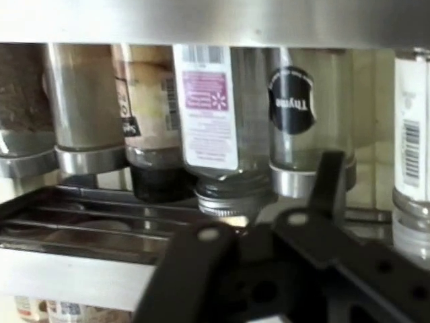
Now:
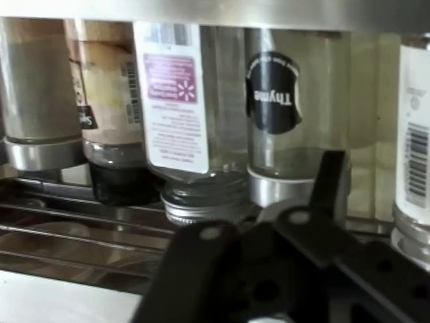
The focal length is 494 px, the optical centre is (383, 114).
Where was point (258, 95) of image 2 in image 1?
[278, 102]
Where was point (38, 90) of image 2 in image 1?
[86, 105]
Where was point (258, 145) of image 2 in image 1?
[278, 145]
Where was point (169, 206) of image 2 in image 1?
[202, 199]
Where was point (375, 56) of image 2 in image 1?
[372, 69]
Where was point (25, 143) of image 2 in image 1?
[74, 150]
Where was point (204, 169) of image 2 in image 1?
[234, 166]
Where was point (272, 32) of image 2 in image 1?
[289, 50]
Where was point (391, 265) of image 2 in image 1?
on the gripper
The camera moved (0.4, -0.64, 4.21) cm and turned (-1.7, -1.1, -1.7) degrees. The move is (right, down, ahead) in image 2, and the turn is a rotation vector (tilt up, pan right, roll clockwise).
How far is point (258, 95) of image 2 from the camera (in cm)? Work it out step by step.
In image 1: (278, 102)
Lens distortion: small
With the camera's turn undone = (278, 102) rotated by (1.7, 1.1, 1.7) degrees = (288, 84)
Shift in x = 288 - 258 = 30 px
Pixels from centre = 288 - 383 = -95 px
Depth = (focal length × move right - pixels from centre × move ahead) / shift = (494 × 0.4 - (-95) × 4.21) / 30 = (197.6 - (-399.95)) / 30 = 597.55 / 30 = 19.9 cm
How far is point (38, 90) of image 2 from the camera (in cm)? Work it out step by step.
In image 1: (86, 105)
Lens distortion: small
With the camera's turn undone = (86, 105) rotated by (1.7, 1.1, 1.7) degrees = (99, 82)
Shift in x = 99 - 38 = 61 px
Pixels from centre = 99 - 383 = -284 px
Depth = (focal length × move right - pixels from centre × move ahead) / shift = (494 × 0.4 - (-284) × 4.21) / 61 = (197.6 - (-1195.64)) / 61 = 1393.24 / 61 = 22.8 cm
